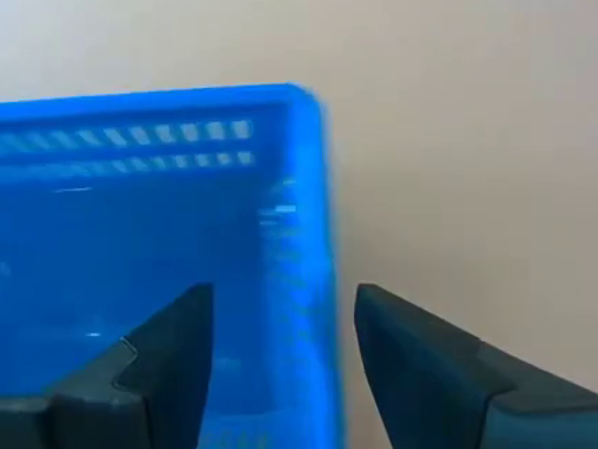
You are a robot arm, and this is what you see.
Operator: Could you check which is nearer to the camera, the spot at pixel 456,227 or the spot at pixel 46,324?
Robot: spot at pixel 46,324
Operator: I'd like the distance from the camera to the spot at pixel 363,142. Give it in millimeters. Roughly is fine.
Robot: 186
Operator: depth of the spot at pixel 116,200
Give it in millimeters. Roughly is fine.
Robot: 158
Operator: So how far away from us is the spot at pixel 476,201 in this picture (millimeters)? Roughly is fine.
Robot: 194
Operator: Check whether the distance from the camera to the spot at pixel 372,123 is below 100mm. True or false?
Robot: False
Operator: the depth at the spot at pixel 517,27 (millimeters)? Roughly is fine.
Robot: 198
